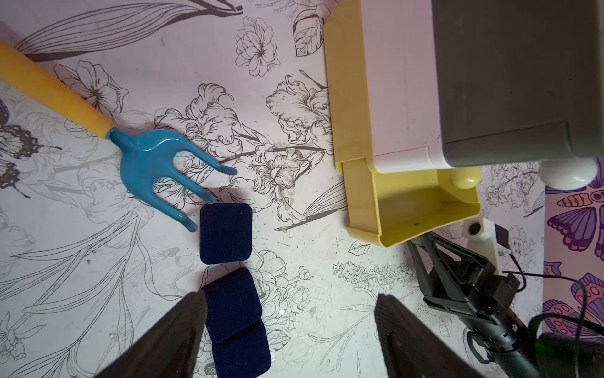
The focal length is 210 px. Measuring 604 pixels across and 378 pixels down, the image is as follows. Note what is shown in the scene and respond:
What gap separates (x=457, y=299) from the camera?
0.263 metres

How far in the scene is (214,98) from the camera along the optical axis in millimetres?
240

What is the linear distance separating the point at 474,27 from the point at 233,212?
0.235 meters

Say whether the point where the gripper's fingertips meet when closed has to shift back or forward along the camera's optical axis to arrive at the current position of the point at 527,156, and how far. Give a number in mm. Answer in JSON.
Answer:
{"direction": "forward", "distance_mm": 26}

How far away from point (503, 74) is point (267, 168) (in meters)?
0.213

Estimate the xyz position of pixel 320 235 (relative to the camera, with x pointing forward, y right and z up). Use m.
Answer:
(0.291, 0.038, -0.064)

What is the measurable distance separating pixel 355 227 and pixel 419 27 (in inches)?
8.16

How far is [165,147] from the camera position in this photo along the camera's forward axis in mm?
216

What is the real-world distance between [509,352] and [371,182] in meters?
0.254

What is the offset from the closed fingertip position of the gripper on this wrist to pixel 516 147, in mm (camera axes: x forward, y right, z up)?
(27, 130, 71)

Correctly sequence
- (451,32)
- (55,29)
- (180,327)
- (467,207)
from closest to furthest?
(180,327)
(451,32)
(55,29)
(467,207)

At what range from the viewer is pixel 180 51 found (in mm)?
227

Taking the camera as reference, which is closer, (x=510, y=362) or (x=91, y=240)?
(x=91, y=240)

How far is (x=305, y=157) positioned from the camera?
28.3 cm

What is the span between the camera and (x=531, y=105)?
0.374ft

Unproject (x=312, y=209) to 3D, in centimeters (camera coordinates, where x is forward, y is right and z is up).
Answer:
(28.7, 2.7, -3.1)

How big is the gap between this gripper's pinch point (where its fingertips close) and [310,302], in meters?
0.217

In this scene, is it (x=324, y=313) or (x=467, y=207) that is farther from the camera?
(x=467, y=207)

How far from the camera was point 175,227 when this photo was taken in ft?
0.746

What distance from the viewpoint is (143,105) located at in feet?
0.706

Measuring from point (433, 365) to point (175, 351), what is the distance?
0.081m

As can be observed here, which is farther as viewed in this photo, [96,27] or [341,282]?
[341,282]

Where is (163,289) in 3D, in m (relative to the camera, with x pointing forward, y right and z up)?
(0.224, -0.136, -0.103)

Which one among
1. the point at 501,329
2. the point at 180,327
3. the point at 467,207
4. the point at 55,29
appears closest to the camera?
the point at 180,327

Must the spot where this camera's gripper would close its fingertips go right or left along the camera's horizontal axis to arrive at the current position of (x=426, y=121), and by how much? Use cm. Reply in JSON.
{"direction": "right", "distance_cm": 10.5}

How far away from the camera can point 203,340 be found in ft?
0.792

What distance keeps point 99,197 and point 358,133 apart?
26.8 cm
